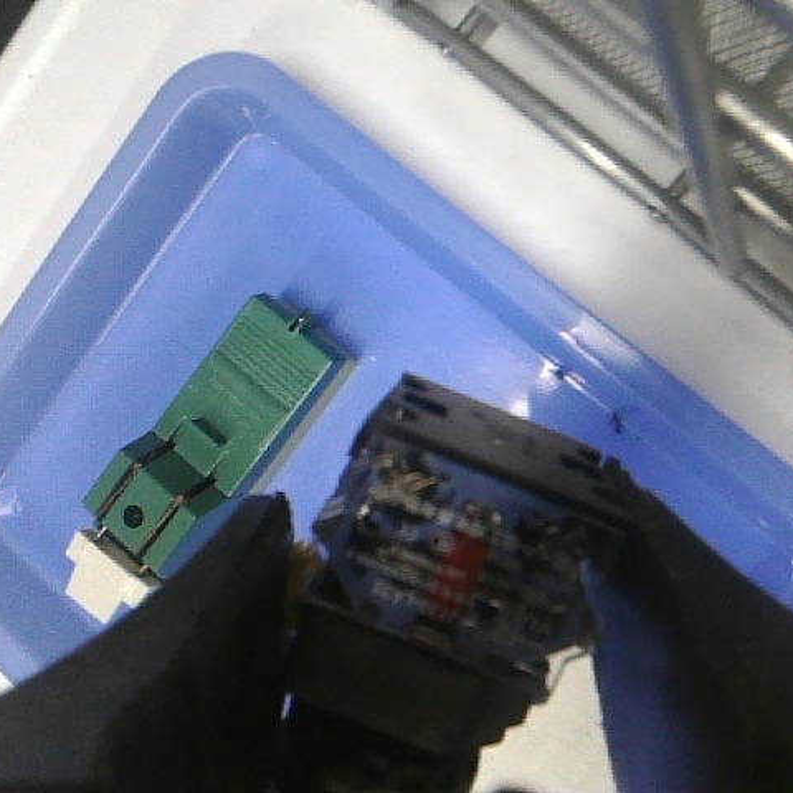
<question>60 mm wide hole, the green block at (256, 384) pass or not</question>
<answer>Yep.</answer>
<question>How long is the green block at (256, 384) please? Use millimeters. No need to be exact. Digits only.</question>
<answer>106</answer>
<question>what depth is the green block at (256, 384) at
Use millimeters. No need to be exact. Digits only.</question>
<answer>310</answer>
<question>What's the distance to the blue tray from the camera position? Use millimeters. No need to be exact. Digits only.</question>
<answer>340</answer>
